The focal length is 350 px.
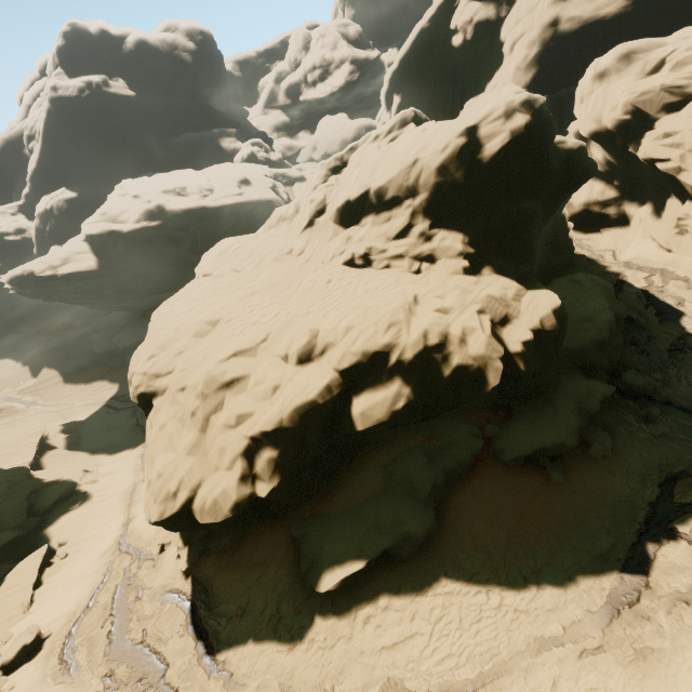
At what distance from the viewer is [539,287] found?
40.3ft

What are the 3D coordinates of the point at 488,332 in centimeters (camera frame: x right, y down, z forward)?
(462, -44, 1124)

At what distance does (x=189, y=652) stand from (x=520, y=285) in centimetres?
1632

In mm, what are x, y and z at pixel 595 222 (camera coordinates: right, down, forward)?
(19854, -9862, 27562)

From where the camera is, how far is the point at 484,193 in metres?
13.2

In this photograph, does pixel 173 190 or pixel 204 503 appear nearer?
pixel 204 503

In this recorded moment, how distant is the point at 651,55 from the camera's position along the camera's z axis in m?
20.7

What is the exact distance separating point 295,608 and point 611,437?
1221 cm

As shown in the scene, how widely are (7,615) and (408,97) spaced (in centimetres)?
5295

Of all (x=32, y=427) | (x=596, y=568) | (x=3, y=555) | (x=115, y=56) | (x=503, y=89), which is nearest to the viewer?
(x=596, y=568)

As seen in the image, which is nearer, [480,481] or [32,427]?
[480,481]

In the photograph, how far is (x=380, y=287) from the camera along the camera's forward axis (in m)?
13.2

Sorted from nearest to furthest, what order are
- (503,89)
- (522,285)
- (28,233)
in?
(522,285) < (503,89) < (28,233)

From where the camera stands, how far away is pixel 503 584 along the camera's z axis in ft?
32.2

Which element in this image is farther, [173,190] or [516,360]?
[173,190]

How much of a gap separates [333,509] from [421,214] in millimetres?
11842

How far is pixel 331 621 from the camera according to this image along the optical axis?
404 inches

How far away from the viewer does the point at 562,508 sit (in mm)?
11062

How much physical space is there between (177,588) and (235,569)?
10.0ft

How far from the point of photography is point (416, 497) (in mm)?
11531

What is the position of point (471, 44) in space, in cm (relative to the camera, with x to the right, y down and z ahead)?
(1255, -3000, 3447)

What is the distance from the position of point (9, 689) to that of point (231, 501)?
10.5 meters

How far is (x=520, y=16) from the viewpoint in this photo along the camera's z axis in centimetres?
3034
